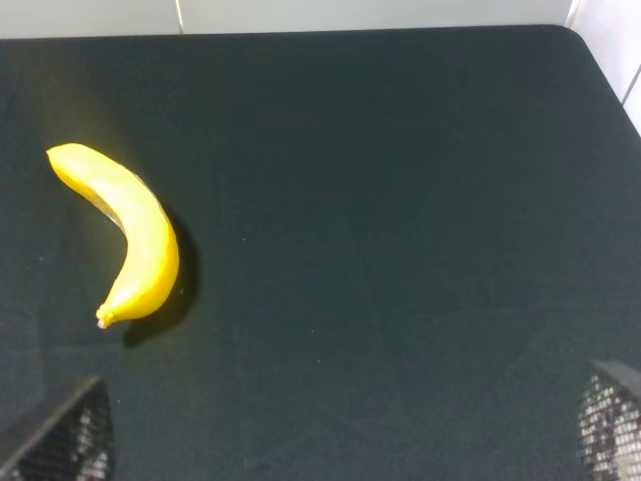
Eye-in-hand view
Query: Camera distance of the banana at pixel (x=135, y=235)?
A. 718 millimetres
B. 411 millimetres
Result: B
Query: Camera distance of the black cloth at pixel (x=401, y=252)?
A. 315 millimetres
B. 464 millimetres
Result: B
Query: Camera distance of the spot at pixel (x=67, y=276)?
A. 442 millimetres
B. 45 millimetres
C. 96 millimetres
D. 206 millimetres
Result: A
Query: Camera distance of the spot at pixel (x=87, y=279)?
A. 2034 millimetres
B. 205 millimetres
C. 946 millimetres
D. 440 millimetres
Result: D
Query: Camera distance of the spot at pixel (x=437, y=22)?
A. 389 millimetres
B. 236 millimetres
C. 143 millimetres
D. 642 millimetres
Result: D
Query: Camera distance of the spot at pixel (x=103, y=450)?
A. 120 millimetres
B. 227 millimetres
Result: A
